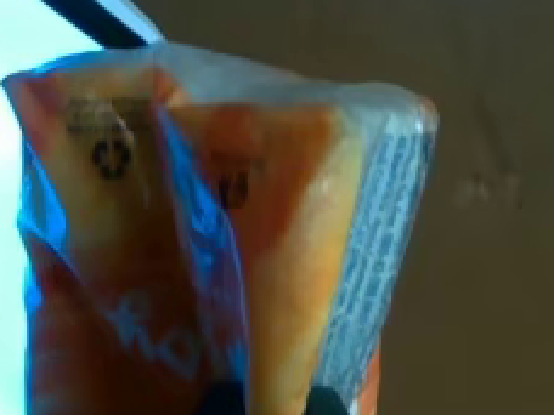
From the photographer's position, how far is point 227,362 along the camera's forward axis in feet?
0.296

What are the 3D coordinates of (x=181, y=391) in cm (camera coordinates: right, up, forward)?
(-1.2, -2.3, 10.0)

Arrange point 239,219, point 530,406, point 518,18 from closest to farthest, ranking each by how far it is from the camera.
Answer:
1. point 239,219
2. point 518,18
3. point 530,406

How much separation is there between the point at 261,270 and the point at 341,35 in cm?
13.3

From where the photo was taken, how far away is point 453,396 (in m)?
0.300

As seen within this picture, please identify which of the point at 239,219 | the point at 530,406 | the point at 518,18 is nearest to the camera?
the point at 239,219

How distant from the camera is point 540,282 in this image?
0.819ft

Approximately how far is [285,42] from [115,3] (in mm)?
66

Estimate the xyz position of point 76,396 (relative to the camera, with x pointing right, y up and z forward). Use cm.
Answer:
(-2.6, -2.4, 10.3)

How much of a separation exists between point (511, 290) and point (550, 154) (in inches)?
2.25

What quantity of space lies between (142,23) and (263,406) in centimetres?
10.0

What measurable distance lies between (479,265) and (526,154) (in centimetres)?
4.7

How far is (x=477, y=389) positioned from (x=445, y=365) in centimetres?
1.7

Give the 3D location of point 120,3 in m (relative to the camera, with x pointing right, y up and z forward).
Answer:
(-0.031, 0.041, 0.155)

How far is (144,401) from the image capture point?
0.101 metres

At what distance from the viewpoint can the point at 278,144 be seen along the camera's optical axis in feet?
0.264

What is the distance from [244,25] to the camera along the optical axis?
0.682 ft

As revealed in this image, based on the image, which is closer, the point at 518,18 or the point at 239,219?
the point at 239,219

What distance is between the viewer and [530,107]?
0.206 meters

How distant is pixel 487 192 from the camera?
0.751 ft

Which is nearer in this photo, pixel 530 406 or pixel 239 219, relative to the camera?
pixel 239 219

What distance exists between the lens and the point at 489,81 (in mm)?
203
